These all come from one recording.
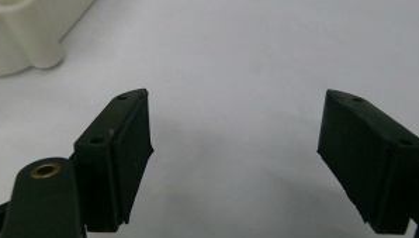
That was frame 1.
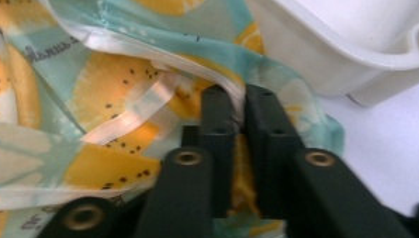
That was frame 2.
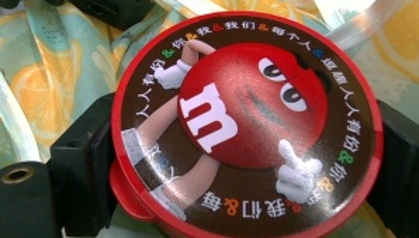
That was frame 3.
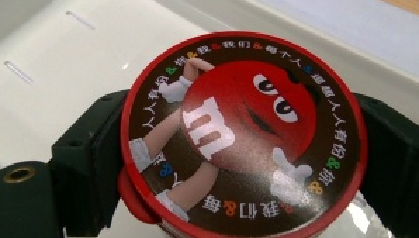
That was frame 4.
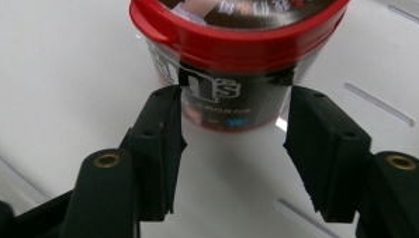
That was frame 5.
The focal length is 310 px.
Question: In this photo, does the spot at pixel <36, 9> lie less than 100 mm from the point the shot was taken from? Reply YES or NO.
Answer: NO

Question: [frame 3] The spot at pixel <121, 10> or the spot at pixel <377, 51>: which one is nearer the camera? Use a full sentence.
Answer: Comparing the spot at pixel <121, 10> and the spot at pixel <377, 51>, the smaller distance from the camera belongs to the spot at pixel <377, 51>.

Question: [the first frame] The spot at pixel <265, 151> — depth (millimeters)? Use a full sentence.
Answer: Along the camera's viewing axis, the spot at pixel <265, 151> is 127 mm out.

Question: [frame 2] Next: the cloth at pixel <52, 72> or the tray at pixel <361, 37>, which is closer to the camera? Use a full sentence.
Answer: Checking the cloth at pixel <52, 72> against the tray at pixel <361, 37>, the one with less depth is the cloth.

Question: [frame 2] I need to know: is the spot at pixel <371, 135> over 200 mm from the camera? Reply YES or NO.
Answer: NO

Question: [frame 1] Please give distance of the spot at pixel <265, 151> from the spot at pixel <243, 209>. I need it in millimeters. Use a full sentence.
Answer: The spot at pixel <265, 151> and the spot at pixel <243, 209> are 26 mm apart.

